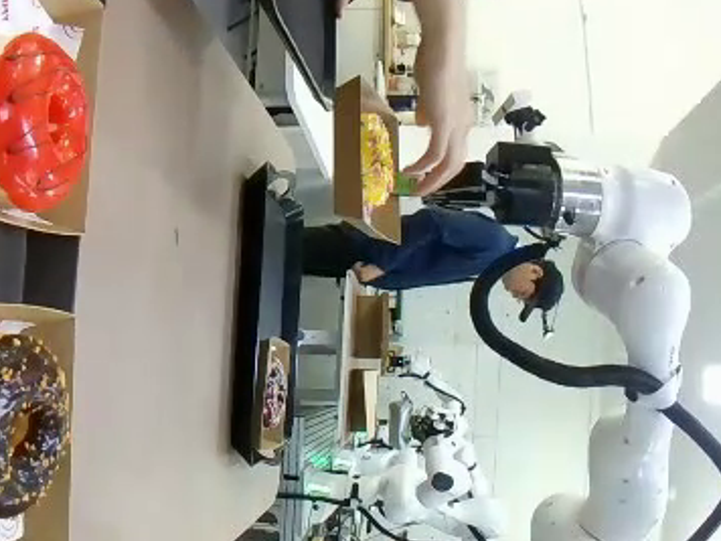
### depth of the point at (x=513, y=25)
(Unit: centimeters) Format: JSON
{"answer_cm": 468.2}

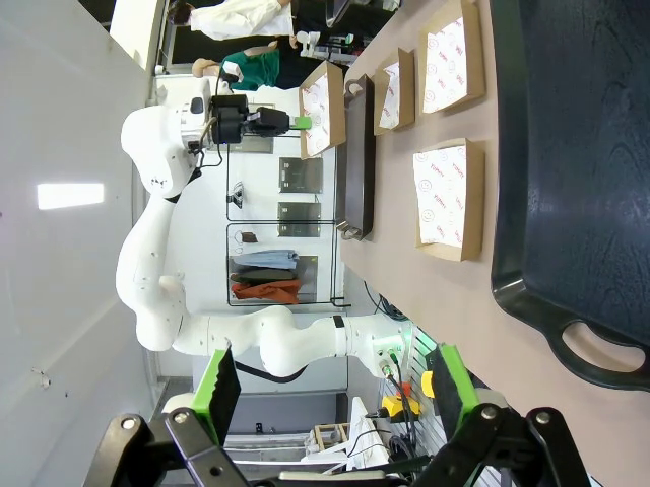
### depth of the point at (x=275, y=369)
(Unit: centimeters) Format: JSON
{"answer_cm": 90.0}

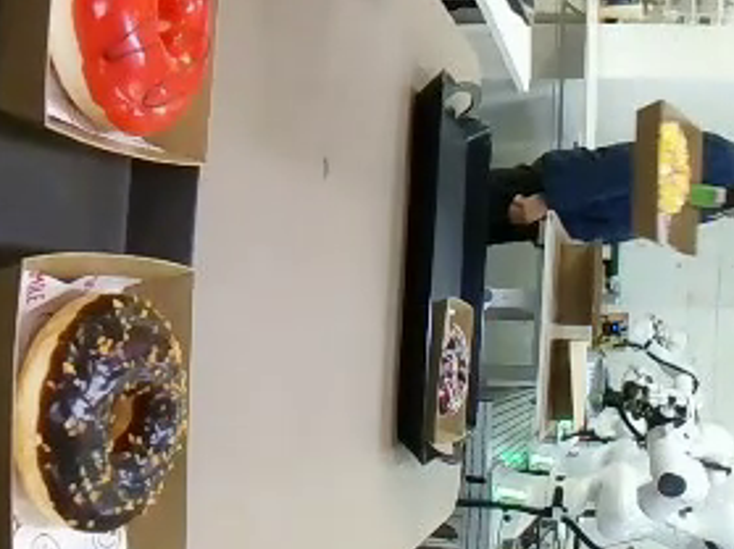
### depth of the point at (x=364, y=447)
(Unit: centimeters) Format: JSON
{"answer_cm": 83.5}

